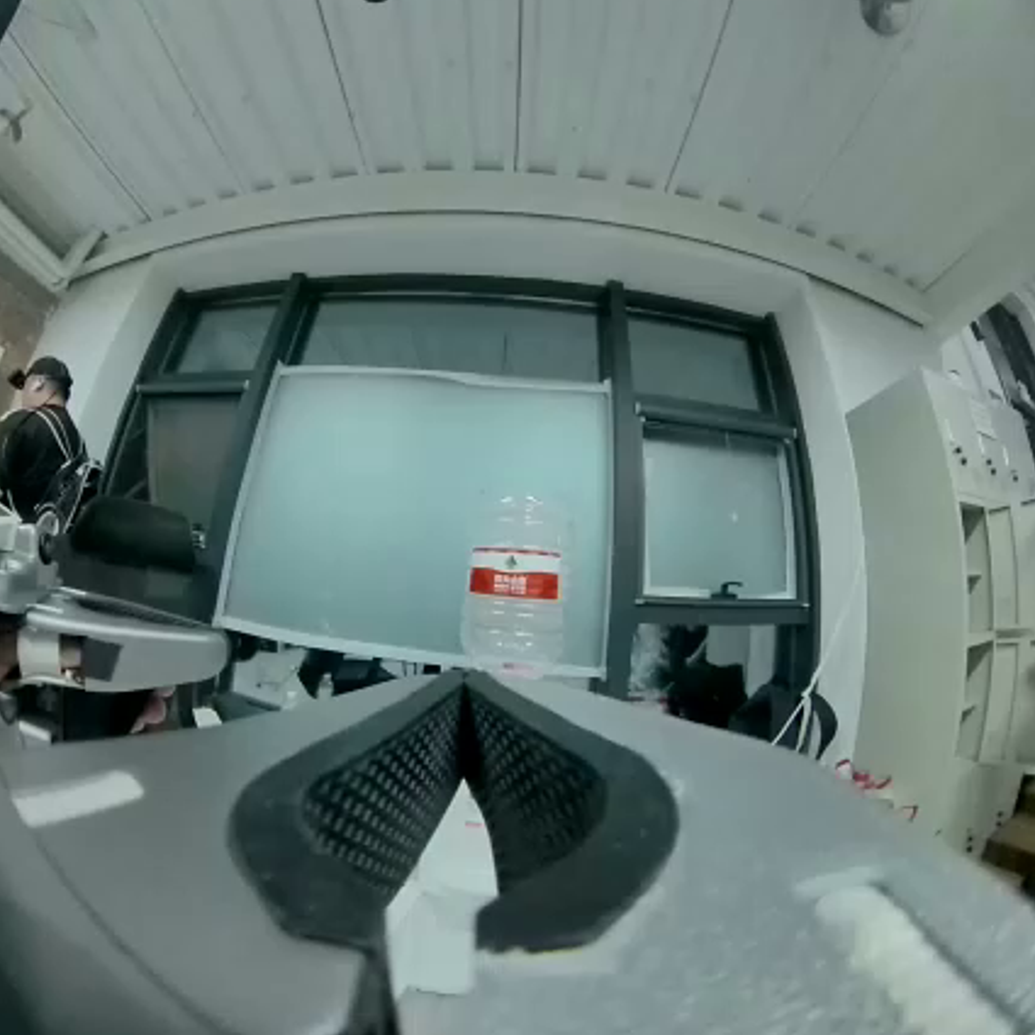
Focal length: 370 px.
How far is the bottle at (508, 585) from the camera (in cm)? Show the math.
True size: about 19.8 cm
Endpoints: (469, 584), (564, 588)
Size in the image = sqrt((564 - 469)^2 + (588 - 584)^2) = 95 px
Depth = focal length * true size / size in the image = 370 * 19.8 / 95 = 77.1 cm
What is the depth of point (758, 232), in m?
1.263
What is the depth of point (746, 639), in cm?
135.2
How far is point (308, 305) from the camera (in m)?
1.785
